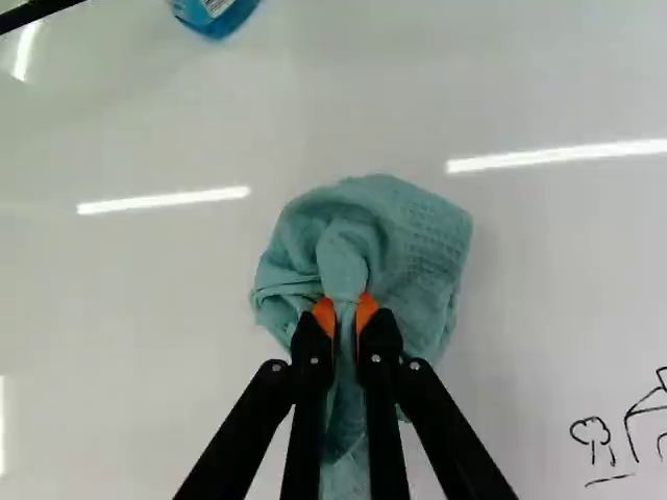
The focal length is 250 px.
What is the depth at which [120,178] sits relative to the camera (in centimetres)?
24.8

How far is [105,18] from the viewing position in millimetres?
266

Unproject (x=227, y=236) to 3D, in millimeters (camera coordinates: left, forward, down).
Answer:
(107, 231, -21)

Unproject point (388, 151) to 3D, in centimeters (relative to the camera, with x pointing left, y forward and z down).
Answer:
(-4.0, 21.9, -9.6)

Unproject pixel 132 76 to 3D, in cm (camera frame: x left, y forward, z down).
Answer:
(22.3, 25.6, -19.5)

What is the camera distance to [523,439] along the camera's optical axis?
0.19 meters

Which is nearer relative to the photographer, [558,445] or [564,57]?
[558,445]

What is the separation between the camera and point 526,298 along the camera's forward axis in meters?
0.20

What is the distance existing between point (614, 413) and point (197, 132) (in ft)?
1.43

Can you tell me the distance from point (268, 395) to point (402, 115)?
0.24 meters

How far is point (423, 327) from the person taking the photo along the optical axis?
160mm

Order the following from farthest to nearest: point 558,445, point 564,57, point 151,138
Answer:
point 151,138
point 564,57
point 558,445

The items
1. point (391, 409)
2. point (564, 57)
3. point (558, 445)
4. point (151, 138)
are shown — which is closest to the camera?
point (391, 409)

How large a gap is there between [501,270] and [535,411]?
0.11 metres

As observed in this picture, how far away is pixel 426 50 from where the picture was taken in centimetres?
22.2

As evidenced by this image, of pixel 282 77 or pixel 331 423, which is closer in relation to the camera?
pixel 331 423

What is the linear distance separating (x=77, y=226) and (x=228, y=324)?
0.20 m

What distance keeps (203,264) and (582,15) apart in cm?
41.3

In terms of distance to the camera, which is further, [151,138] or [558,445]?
[151,138]

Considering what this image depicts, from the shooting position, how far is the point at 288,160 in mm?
230

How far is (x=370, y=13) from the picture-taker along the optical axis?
231 mm

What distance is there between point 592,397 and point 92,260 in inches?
18.24

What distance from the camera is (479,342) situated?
0.654 ft
